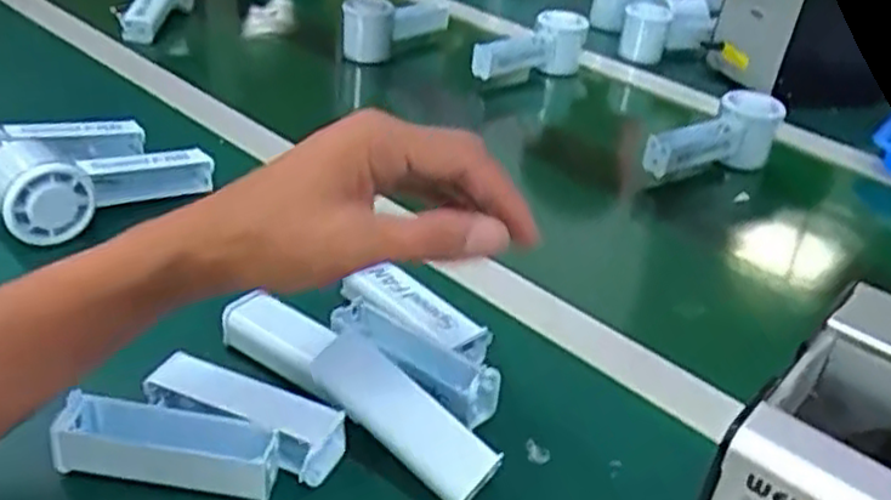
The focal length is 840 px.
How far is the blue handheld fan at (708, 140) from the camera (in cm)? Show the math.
Edges: (647, 139), (782, 122)
True size ≈ 12.3 cm
Size in the image = √((782 - 647)² + (139 - 122)²) = 136 px
Depth = focal length × true size / size in the image = 840 × 12.3 / 136 = 76.0 cm
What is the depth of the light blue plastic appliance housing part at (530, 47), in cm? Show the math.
Edges: (473, 47), (586, 40)
True size ≈ 12.5 cm
Size in the image = √((586 - 473)² + (47 - 40)²) = 113 px
Depth = focal length × true size / size in the image = 840 × 12.5 / 113 = 92.9 cm
